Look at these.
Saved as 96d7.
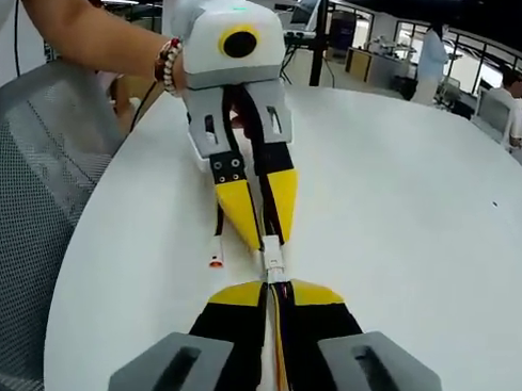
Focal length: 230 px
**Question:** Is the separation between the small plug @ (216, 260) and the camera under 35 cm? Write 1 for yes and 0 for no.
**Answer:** 1

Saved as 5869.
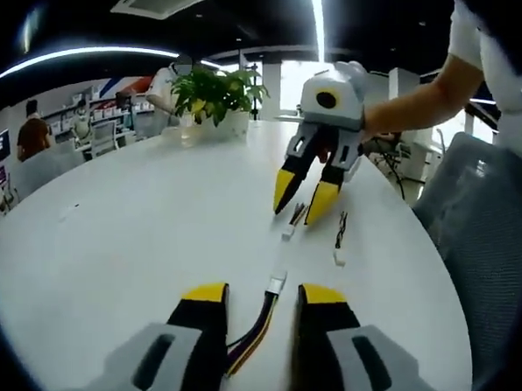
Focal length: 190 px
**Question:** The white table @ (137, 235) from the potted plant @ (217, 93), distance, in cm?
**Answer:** 56.7

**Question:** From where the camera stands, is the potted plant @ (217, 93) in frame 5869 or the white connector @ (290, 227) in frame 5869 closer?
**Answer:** white connector

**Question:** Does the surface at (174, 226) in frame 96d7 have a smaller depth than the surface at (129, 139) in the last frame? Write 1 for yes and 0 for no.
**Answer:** 1

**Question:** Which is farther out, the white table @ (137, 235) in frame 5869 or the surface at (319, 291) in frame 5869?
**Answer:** white table @ (137, 235) in frame 5869

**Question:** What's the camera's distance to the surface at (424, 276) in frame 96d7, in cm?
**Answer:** 15.4

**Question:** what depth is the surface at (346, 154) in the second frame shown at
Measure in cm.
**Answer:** 19.5

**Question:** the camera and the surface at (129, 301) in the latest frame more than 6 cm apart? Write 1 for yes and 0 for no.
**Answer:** 1

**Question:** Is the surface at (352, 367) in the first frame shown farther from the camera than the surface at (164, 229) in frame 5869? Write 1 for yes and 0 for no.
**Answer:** 0

